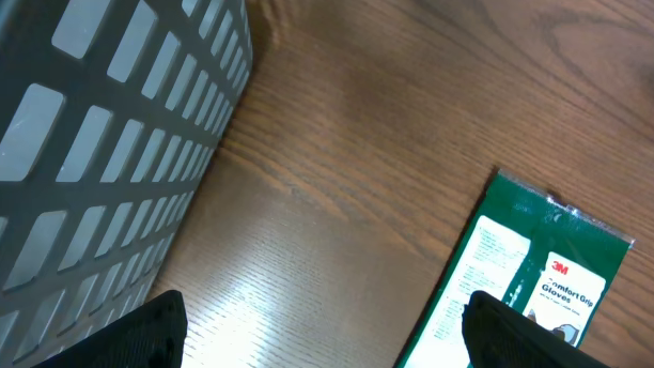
### Estimate how far from the lens the grey basket at (87, 154) is.
Approx. 11.4 centimetres

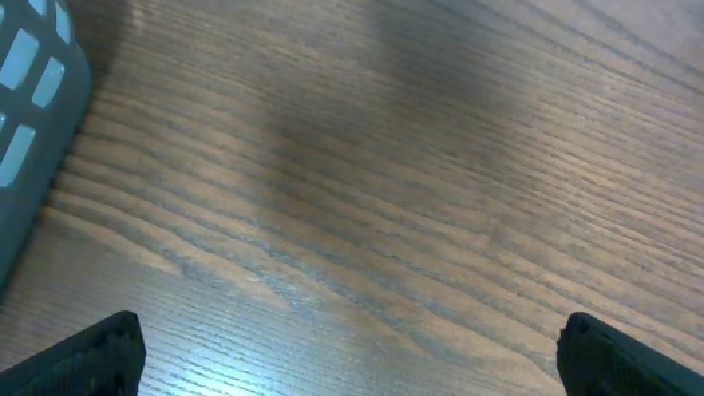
### Estimate how far from the lens the point at (676, 126) is.
Approx. 26.6 centimetres

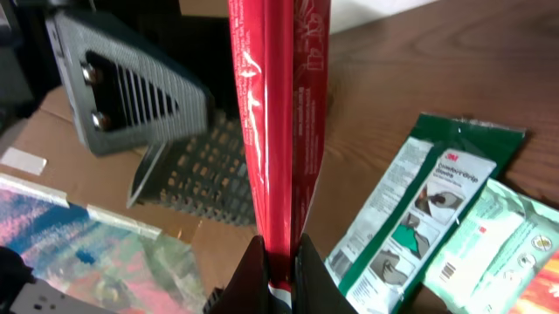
### Estimate how far from the lens the point at (558, 192) is.
Approx. 26.4 centimetres

